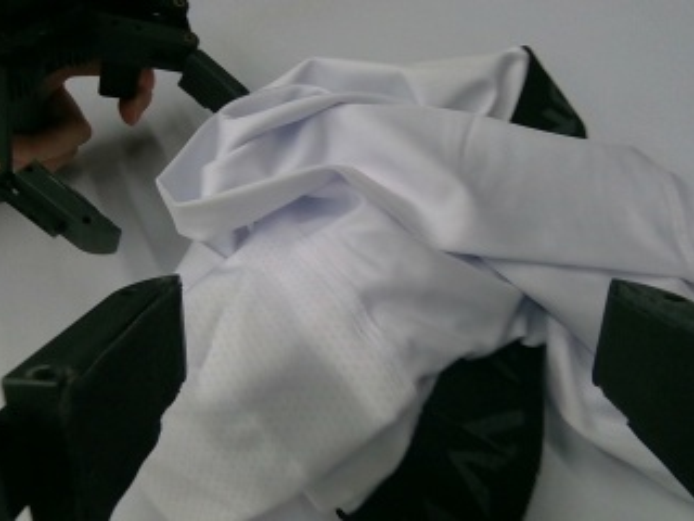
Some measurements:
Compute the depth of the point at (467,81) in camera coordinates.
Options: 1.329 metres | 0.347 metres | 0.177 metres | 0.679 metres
0.177 metres
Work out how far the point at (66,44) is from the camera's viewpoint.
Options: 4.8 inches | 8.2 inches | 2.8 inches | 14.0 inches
8.2 inches
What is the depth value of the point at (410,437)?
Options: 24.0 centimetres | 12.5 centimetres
12.5 centimetres
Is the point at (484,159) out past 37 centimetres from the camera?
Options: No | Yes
No
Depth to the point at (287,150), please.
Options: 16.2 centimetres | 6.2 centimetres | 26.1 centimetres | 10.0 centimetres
16.2 centimetres
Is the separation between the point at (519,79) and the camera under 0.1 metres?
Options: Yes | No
No
